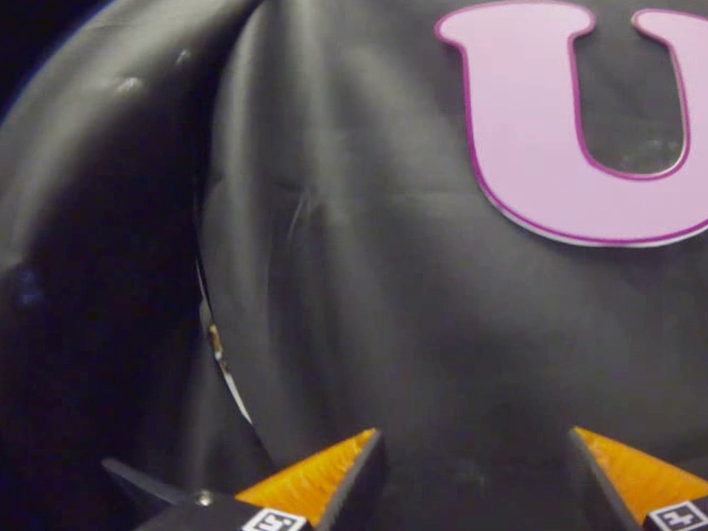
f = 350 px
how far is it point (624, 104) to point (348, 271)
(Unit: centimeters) 32.3 centimeters
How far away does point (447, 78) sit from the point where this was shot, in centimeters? 28.7 centimeters
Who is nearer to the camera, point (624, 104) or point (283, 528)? Point (283, 528)
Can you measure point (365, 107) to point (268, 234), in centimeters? 16.6 centimeters
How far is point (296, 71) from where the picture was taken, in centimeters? 32.4 centimeters
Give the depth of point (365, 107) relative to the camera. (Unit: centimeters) 31.7 centimeters
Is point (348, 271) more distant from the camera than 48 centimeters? No
